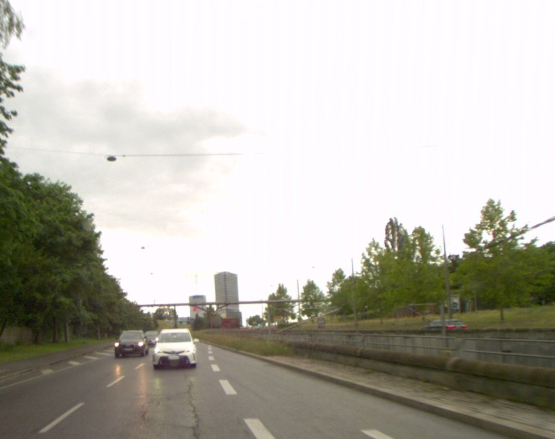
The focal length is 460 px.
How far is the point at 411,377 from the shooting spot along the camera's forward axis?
1126 cm

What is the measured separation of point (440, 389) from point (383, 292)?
6560cm

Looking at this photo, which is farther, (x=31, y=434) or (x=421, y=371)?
(x=421, y=371)

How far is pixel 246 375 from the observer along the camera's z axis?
14.2 m

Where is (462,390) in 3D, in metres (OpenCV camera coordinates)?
(3.49, 3.30, 9.28)

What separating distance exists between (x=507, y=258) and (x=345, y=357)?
3899 cm

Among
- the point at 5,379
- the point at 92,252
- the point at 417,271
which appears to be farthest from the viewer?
the point at 417,271

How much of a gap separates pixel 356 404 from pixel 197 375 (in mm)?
7107

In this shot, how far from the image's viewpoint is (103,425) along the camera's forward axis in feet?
23.3

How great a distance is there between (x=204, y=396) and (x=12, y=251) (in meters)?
16.0

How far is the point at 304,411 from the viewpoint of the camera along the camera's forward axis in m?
8.19

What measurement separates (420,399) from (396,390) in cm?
123

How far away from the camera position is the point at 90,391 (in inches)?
448

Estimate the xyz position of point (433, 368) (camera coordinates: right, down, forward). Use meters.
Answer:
(3.27, 3.22, 10.35)

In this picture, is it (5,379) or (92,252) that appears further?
(92,252)

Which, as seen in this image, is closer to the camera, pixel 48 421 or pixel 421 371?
pixel 48 421

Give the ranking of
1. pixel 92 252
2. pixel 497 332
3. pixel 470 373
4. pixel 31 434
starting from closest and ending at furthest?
1. pixel 31 434
2. pixel 470 373
3. pixel 497 332
4. pixel 92 252

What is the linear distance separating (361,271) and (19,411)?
73489 mm

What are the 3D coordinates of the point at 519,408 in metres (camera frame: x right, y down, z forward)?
(3.78, 3.04, 7.81)

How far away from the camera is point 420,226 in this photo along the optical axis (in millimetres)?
67441

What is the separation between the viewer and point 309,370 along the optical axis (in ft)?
46.7

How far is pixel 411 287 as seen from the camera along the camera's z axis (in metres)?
70.1

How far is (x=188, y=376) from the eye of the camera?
14.6 meters
